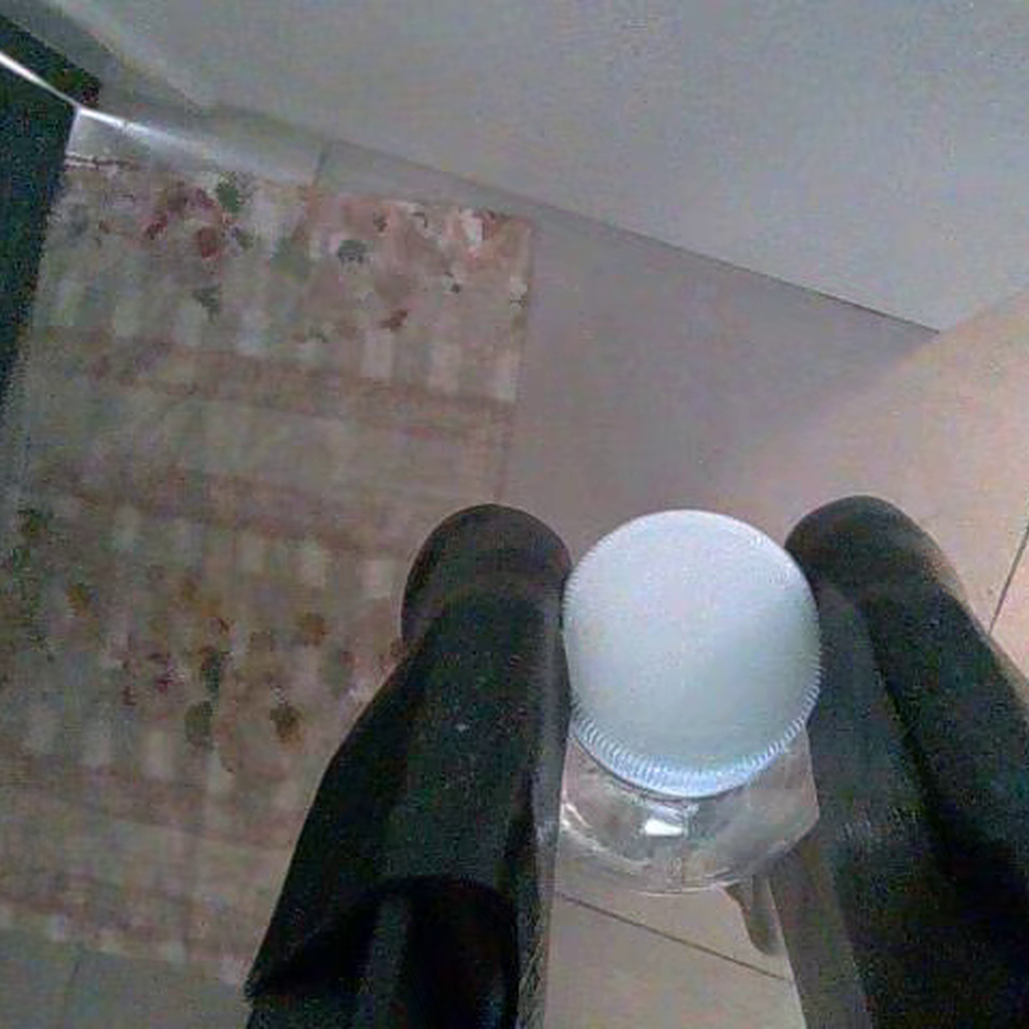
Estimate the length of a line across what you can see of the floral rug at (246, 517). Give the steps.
Real size ≈ 63.8 cm
Edge pixels: (181, 962), (295, 188)
Size in the image = √((295 - 181)² + (962 - 188)²) = 782 px
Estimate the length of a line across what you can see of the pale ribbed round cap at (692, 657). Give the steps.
Real size ≈ 3.0 cm
Edge pixels: (683, 510), (702, 795)
Size in the image = √((702 - 683)² + (795 - 510)²) = 286 px
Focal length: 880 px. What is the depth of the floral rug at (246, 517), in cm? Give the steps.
Depth = focal length · real size / size in the image = 880 · 63.8 / 782 = 71.8 cm
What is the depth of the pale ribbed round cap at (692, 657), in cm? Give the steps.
Depth = focal length · real size / size in the image = 880 · 3.0 / 286 = 9.2 cm
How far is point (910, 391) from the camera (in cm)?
64.0
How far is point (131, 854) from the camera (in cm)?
72.2
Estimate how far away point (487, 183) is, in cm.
63.3
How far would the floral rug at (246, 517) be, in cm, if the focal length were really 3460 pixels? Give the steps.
Depth = focal length · real size / size in the image = 3460 · 63.8 / 782 = 282.3 cm
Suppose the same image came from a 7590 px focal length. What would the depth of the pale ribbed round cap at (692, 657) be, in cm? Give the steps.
Depth = focal length · real size / size in the image = 7590 · 3.0 / 286 = 79.6 cm
